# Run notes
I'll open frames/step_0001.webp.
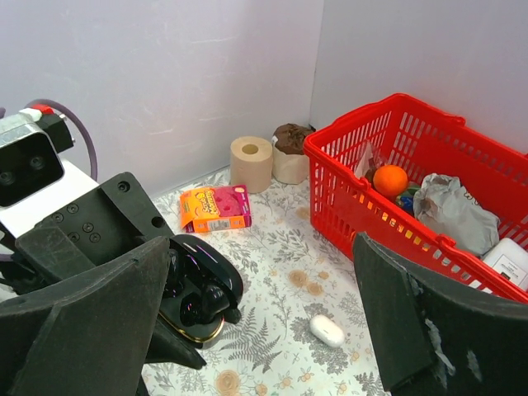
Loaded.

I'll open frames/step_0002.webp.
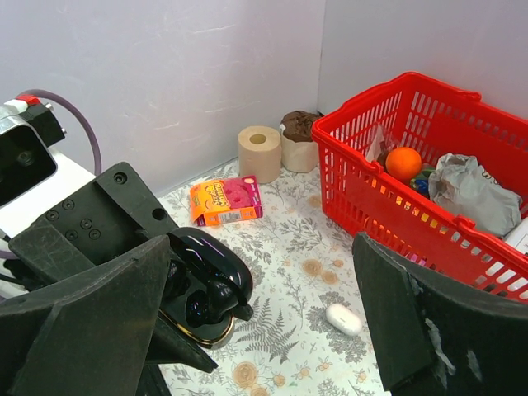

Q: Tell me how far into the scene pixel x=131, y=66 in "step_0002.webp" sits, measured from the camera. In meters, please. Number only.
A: 0.639
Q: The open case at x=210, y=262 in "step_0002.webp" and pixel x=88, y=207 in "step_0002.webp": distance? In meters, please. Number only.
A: 0.097
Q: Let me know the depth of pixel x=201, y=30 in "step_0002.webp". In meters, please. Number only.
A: 0.677
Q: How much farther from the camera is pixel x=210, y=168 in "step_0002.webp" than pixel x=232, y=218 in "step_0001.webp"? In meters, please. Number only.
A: 0.191
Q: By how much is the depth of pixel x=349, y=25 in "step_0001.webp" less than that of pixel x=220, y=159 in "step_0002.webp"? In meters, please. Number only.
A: 0.147
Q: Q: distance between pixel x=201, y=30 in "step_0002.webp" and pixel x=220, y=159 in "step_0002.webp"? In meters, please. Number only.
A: 0.352
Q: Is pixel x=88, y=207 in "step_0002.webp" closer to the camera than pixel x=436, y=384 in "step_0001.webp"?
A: no
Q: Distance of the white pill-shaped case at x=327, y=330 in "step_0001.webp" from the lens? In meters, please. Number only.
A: 0.577
